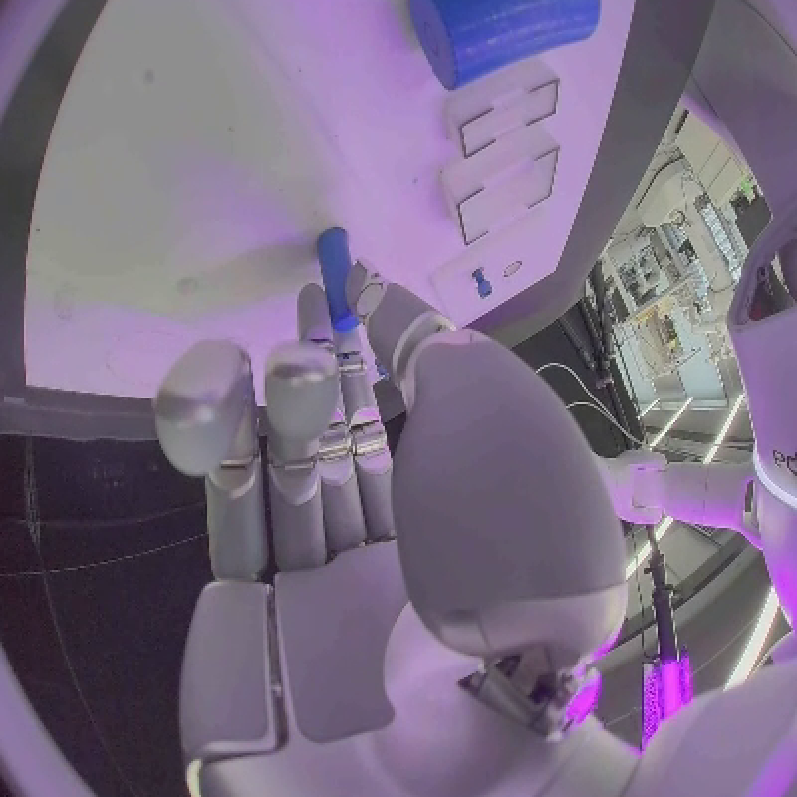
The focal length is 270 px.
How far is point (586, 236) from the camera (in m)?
0.290
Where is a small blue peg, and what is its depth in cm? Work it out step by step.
Position in the image: (333, 273)
Endpoints: (330, 230), (344, 330)
Apparent size = √((344 - 330)² + (330 - 230)²) = 101 px
Real size ≈ 4.6 cm
Depth = focal length · real size / apparent size = 270 · 4.6 / 101 = 12.3 cm
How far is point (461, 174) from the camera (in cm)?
12.8
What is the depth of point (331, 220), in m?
0.131
